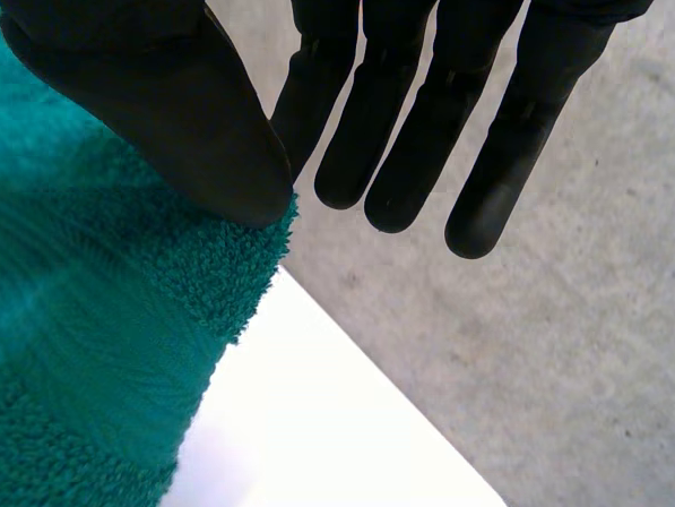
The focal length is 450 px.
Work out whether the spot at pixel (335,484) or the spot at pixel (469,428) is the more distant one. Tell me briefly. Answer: The spot at pixel (469,428) is the more distant one.
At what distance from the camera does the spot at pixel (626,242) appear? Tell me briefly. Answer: 0.598 m or so.
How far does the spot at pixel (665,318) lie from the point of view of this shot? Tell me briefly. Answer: About 0.596 m from the camera.
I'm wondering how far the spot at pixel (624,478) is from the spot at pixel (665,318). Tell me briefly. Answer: About 0.240 m, straight-line.
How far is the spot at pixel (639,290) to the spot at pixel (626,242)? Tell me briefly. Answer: Around 0.067 m.
